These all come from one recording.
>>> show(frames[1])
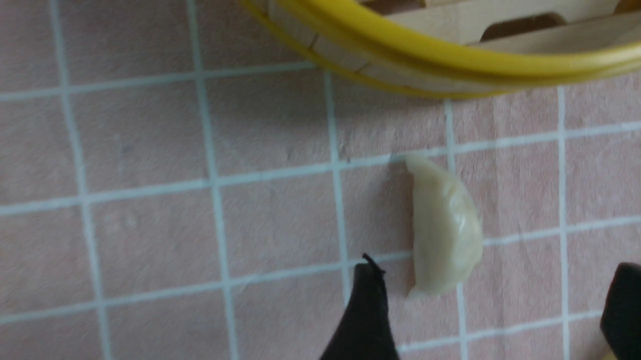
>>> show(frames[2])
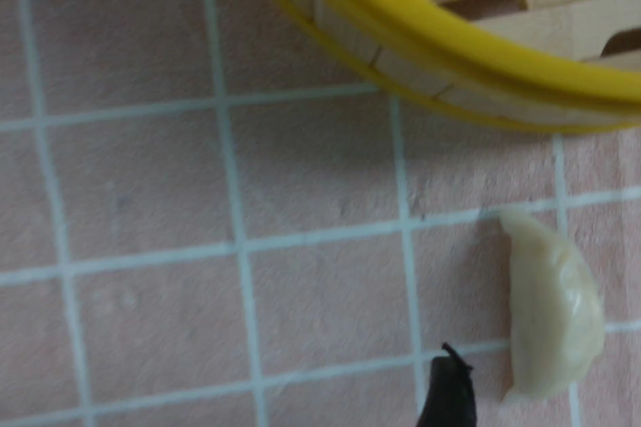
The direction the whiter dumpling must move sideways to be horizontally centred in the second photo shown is left.
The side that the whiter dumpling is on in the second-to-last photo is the right.
